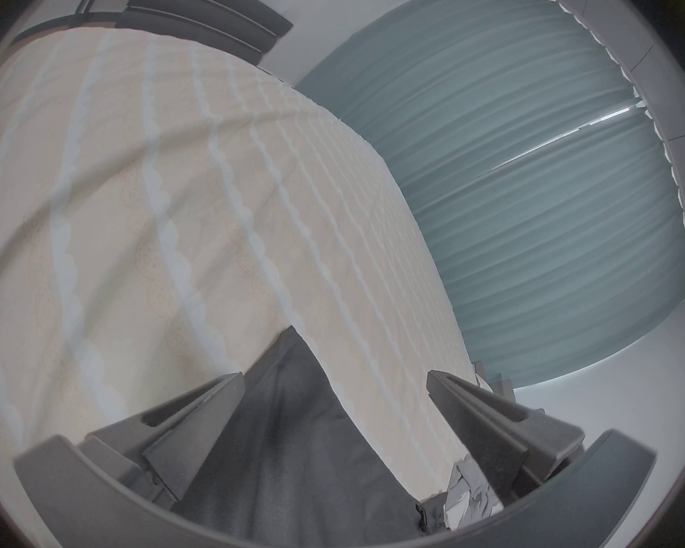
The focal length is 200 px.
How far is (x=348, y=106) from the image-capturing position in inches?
52.83

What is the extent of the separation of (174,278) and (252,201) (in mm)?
115

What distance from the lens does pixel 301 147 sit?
320mm

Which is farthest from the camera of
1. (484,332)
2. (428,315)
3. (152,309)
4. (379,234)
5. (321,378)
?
(484,332)

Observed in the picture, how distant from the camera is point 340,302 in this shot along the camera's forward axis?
248 mm

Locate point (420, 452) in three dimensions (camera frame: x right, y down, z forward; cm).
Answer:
(14.5, 32.0, 27.1)

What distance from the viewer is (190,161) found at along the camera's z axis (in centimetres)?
14.2

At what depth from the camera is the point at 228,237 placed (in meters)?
0.155

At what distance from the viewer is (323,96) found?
140.6 centimetres

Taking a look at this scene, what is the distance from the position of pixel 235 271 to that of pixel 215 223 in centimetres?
4.6

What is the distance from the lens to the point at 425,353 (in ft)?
1.416

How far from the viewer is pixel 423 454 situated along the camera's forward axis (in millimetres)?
275

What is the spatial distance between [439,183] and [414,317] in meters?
1.140

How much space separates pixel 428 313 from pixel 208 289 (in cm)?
57.0

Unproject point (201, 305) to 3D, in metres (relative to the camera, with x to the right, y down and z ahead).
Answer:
(-0.099, 0.022, 0.120)

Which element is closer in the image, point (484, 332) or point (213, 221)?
point (213, 221)

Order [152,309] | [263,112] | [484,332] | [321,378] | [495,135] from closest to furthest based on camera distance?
[152,309] < [321,378] < [263,112] < [495,135] < [484,332]

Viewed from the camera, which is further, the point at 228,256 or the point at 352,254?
the point at 352,254

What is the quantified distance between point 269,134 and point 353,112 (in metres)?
1.539

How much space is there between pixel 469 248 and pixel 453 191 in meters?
0.389

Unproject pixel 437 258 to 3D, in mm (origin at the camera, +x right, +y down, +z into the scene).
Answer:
(667, -112, 1328)

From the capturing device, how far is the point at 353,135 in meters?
0.718
